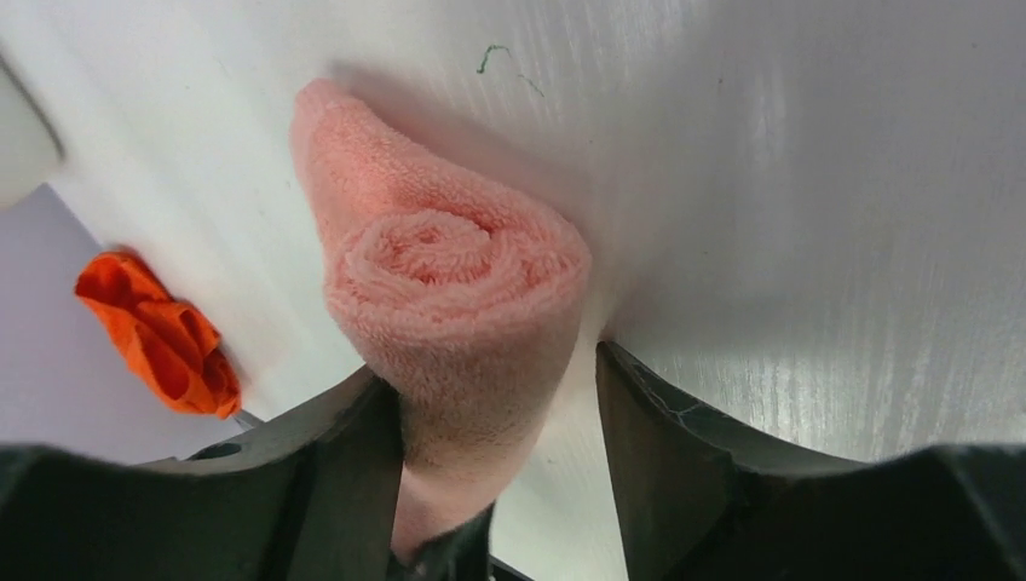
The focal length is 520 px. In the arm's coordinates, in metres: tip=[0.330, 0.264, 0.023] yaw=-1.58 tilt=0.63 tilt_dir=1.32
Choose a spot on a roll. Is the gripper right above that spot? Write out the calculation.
Roll: at (454, 283)
Where the gripper would land: (504, 351)
Offset right in the image ≈ 0.000 m
Offset up in the image ≈ 0.038 m
Image right, in the arm's axes = (cos(yaw), sin(yaw)) = (cos(-1.58), sin(-1.58)) = (-0.009, -1.000)
Image up, in the arm's axes = (-sin(yaw), cos(yaw)) = (1.000, -0.009)
Move = offset right × image right + offset up × image up = 0.000 × (-0.009, -1.000) + 0.038 × (1.000, -0.009) = (0.038, 0.000) m
Target = tip + move = (0.330, 0.264) + (0.038, 0.000) = (0.368, 0.264) m
Distance to move = √(0.038² + 0.000²) = 0.038 m
Lined up (within 0.02 m)? 0.038 ≥ 0.02, so no
